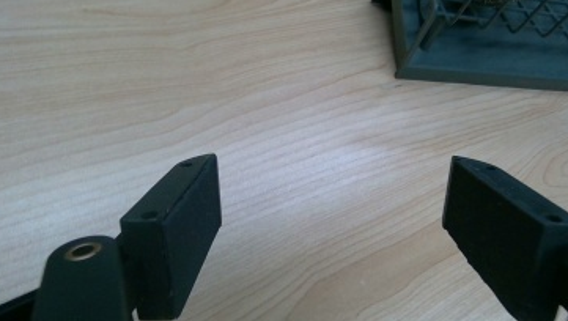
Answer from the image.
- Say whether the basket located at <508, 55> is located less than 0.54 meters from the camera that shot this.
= yep
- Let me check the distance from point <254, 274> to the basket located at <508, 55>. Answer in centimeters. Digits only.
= 26.2
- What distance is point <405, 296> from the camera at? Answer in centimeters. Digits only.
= 17.5
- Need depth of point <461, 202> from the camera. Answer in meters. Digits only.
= 0.090
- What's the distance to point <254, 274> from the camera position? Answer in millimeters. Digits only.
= 167
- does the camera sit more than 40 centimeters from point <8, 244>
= nope
